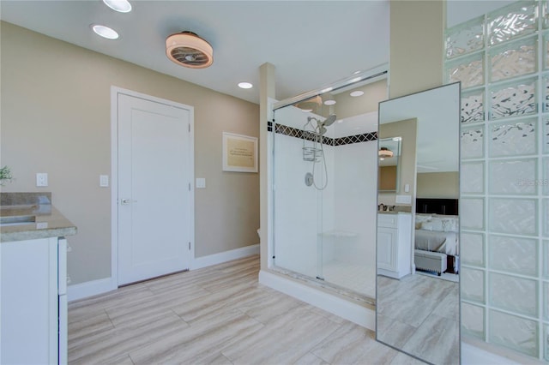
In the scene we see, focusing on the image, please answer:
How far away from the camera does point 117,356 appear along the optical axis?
60.8 inches

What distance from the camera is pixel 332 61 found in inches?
104

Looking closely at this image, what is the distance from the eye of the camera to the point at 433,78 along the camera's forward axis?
60.7 inches

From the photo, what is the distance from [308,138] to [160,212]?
206 cm

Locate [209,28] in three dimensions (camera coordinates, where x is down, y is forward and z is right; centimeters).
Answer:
(-132, 208, -56)

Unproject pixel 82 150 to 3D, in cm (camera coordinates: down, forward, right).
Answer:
(-31, 237, -188)

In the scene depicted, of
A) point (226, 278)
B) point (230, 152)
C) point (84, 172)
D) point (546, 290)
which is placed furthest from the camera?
point (230, 152)

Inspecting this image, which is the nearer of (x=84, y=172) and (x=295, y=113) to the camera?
(x=84, y=172)

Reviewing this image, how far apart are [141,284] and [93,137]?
1640 millimetres

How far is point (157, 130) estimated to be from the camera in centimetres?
287

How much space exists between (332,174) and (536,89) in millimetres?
2311

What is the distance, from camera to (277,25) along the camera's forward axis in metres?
2.04

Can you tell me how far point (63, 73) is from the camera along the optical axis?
7.45 feet

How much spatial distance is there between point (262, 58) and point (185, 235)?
2.29 metres

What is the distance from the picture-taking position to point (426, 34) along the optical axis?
157cm

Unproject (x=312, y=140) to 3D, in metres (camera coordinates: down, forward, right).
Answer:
(-0.56, 3.24, 0.51)

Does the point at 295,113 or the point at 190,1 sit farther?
the point at 295,113

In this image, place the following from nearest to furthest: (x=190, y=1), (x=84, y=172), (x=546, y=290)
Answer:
1. (x=546, y=290)
2. (x=190, y=1)
3. (x=84, y=172)

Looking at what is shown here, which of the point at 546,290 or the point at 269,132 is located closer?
the point at 546,290

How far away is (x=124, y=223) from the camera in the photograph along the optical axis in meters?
2.62

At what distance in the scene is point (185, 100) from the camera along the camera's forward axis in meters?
3.11

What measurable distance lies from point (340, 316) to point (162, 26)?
2843 mm

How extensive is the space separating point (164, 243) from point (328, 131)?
2619mm
